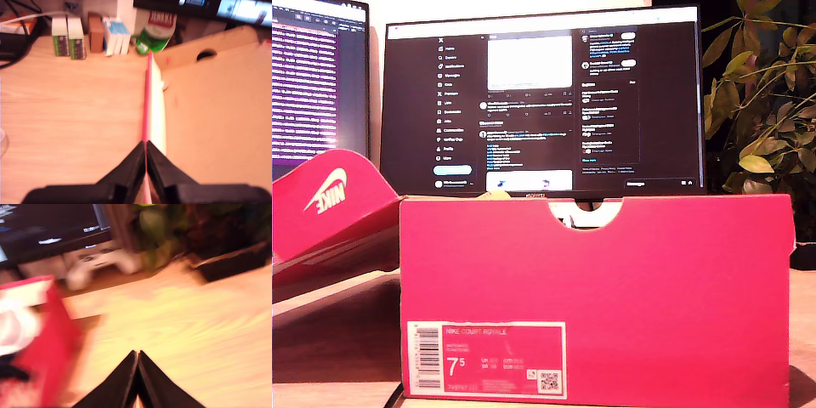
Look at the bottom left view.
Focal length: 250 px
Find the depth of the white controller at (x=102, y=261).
about 57.2 centimetres
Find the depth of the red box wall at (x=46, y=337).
about 32.8 centimetres
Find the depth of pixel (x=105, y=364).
about 34.7 centimetres
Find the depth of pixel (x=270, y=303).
about 35.2 centimetres
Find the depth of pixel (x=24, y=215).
about 42.9 centimetres
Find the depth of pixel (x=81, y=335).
about 42.4 centimetres
